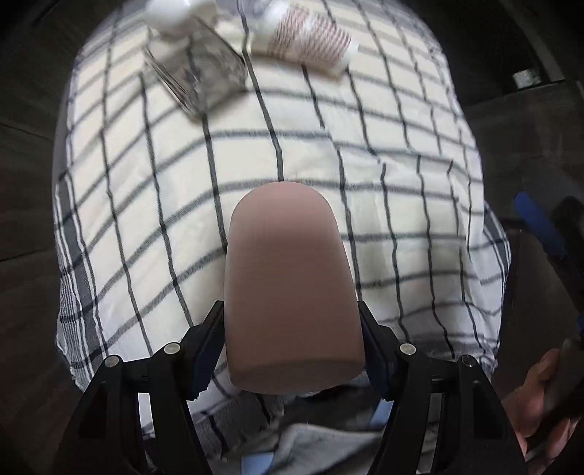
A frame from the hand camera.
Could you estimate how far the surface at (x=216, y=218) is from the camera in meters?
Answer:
0.195
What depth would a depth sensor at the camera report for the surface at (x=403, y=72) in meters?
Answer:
0.205
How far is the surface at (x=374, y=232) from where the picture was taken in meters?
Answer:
0.223
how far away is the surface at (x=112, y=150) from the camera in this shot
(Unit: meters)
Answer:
0.162
